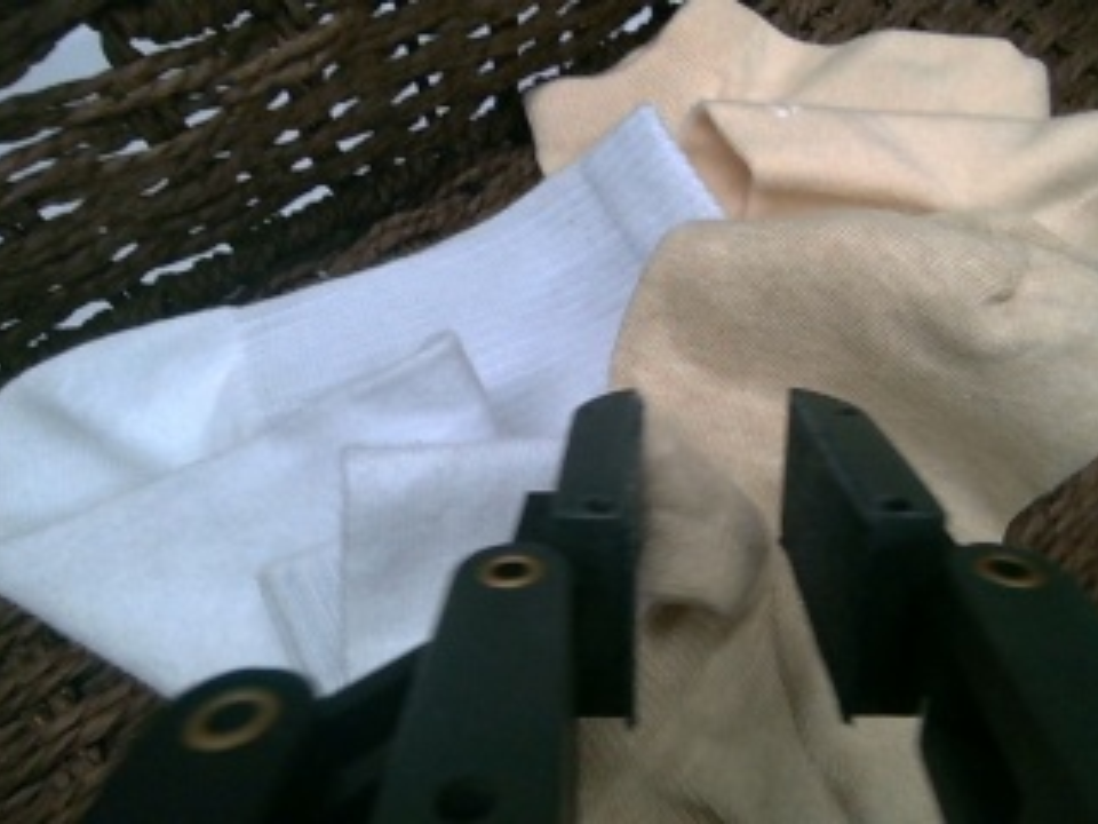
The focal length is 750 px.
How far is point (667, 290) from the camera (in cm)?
10.7
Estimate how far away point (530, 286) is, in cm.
15.2
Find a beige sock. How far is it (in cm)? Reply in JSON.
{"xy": [718, 56], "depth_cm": 17.9}
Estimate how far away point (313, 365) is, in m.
0.144
